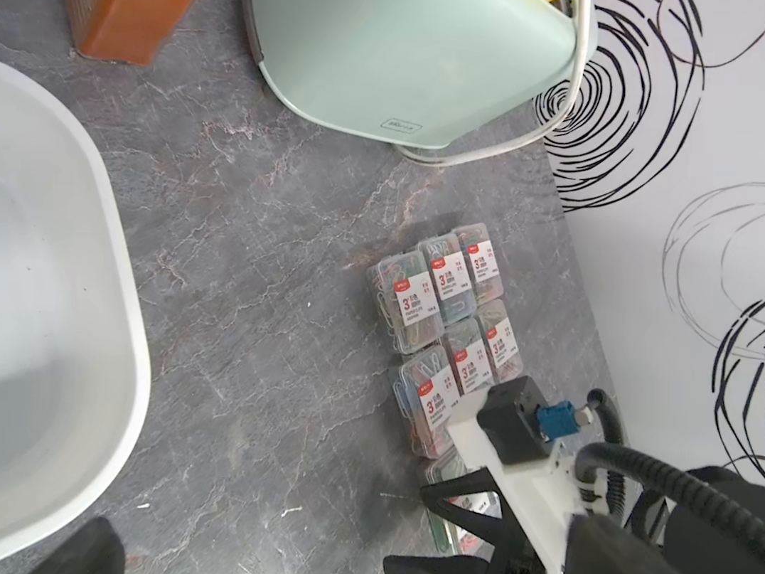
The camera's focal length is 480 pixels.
claw tip to the paper clips distance: 33 cm
the storage box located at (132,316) left or right of hand: Left
the storage box approach depth from the gripper tips: 10 cm
